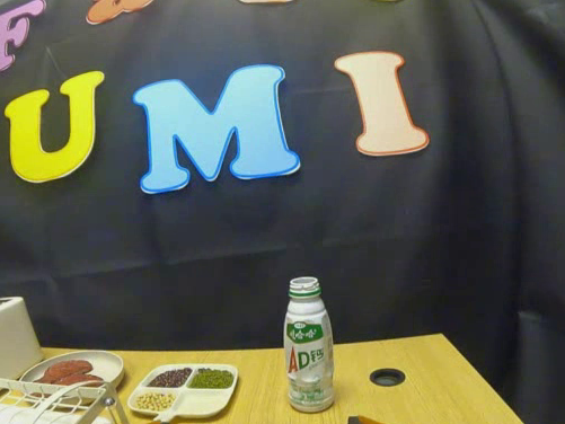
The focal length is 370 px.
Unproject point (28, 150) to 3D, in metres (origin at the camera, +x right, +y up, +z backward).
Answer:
(-0.625, 0.215, -0.768)

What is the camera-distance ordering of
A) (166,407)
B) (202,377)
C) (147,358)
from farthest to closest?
(147,358) > (202,377) > (166,407)

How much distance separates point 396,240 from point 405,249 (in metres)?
0.03

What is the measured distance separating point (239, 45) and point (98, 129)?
1.290ft

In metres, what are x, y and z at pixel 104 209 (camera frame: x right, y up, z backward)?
(-0.401, 0.022, -0.775)

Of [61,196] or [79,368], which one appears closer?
[79,368]

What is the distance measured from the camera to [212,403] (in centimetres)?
43.2

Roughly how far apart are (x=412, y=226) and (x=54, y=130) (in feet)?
2.87

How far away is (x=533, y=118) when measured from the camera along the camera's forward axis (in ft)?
2.17

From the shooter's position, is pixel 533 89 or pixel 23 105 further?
pixel 23 105

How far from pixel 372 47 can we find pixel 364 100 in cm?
17.2

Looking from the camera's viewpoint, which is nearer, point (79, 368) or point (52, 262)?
point (79, 368)

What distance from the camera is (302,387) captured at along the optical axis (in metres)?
0.41

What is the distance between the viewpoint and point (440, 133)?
30.32 inches

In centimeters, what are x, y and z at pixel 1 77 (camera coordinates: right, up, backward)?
(-77.6, 50.8, -77.0)

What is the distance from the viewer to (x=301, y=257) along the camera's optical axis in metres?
0.78

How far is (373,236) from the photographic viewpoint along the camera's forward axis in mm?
771

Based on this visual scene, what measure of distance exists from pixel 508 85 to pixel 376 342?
0.75 m

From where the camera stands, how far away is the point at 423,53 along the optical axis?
0.77 meters

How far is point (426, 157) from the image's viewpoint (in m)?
0.77

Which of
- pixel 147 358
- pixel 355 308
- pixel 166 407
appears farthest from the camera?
pixel 355 308

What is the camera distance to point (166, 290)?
0.77 m

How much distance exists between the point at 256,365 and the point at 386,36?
881 millimetres
